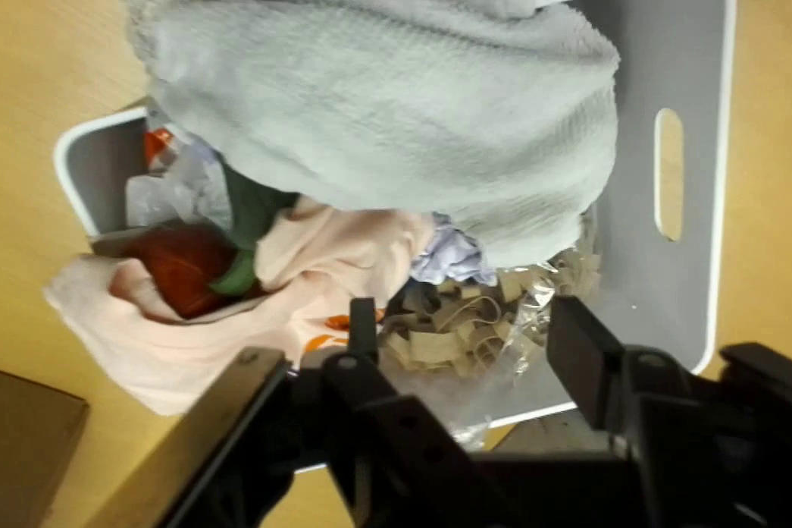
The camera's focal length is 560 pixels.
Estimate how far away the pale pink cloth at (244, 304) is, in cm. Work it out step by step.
True span ≈ 18.9 cm
Endpoints: (85, 347), (416, 259)
Span in pixels = √((416 - 85)² + (347 - 259)²) = 342 px
Depth = focal length · true span / span in pixels = 560 · 18.9 / 342 = 30.9 cm
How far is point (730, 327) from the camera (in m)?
0.607
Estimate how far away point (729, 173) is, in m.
0.519
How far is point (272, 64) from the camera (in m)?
0.243
